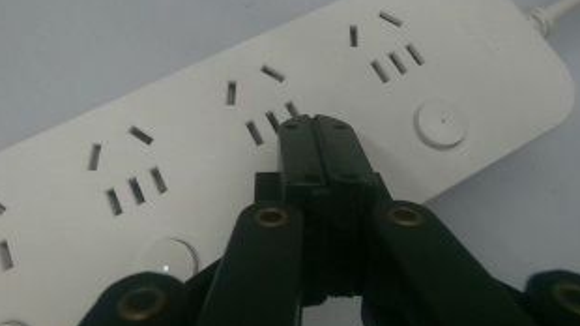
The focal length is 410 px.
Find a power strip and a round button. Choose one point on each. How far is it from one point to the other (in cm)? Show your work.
Power strip: at (109, 201), depth ~ 10.8 cm
Round button: at (442, 126), depth ~ 11.4 cm
Gap in the image plane ~ 9.3 cm
Depth gap = 11.4 - 10.8 = 0.6 cm
Straight-line distance = sqrt(gap in the image plane**2 + depth gap**2) = sqrt(9.3**2 + 0.6**2) = 9.3 cm
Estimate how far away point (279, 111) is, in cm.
11.7
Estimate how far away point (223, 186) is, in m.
0.109
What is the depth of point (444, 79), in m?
0.121
